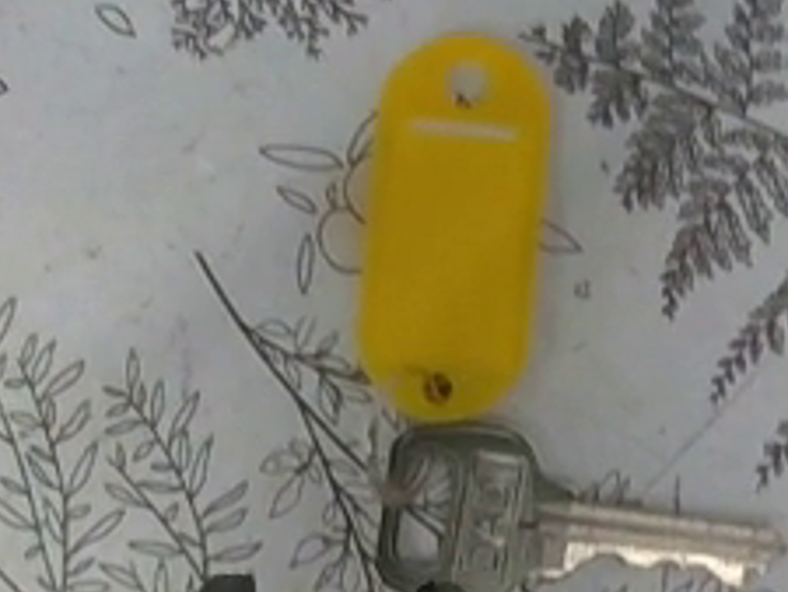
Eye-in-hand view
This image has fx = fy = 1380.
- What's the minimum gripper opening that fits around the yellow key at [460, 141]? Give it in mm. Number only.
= 21
